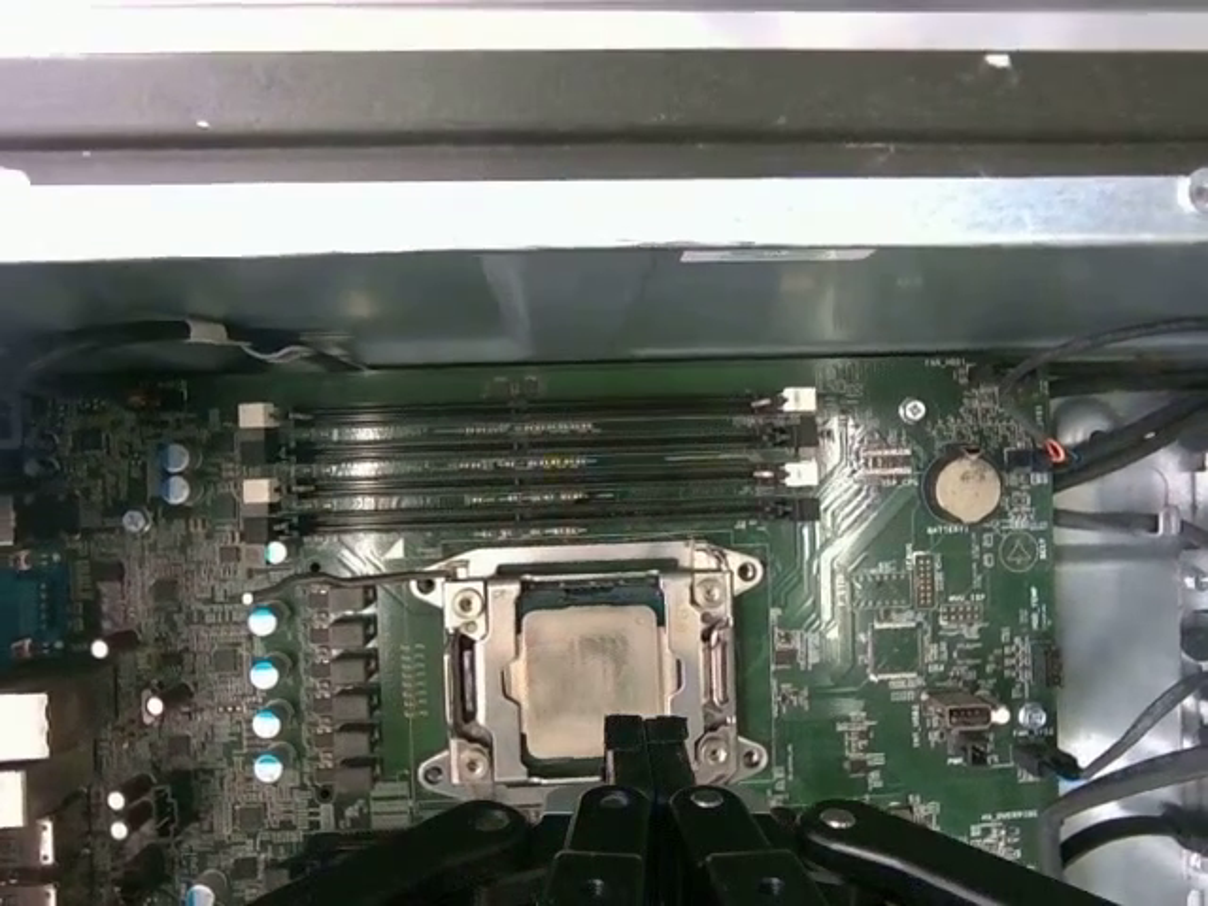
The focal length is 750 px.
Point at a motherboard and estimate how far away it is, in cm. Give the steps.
Position in the image: (367, 603)
Endpoints: (521, 368), (531, 810)
Size in pixels = √((531 − 521)² + (810 − 368)²) = 442 px
True size ≈ 12.7 cm
Depth = focal length × true size / size in pixels = 750 × 12.7 / 442 = 21.5 cm
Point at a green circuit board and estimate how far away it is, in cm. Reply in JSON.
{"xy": [888, 603], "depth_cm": 22.5}
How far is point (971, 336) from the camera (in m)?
0.203
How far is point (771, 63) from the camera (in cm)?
6.9
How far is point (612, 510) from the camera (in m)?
0.219
